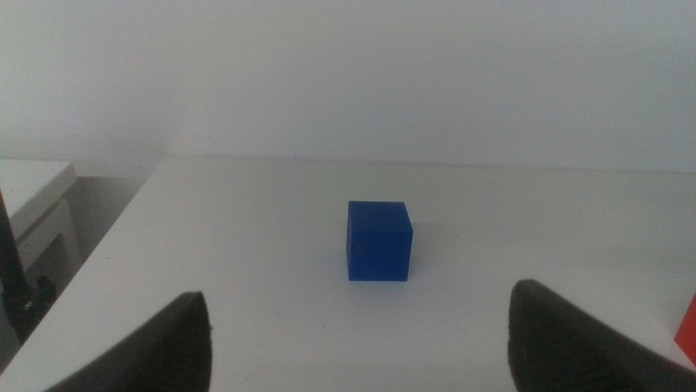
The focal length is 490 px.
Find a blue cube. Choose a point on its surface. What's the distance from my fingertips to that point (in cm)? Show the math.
Where the fingertips would meet: at (364, 324), depth ≈ 11.9 cm
Blue cube: at (380, 240), depth ≈ 39.0 cm
Forward = object depth − fingertip depth = 39.0 − 11.9 = 27.1 cm
Right of the fingertips ≈ 2.2 cm
Down from the fingertips ≈ 0.4 cm
Total distance = √(forward² + right² + down²) = √(27.1² + 2.2² + 0.4²) = 27.2 cm
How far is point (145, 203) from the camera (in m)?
0.517
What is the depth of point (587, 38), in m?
0.569
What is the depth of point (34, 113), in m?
0.594
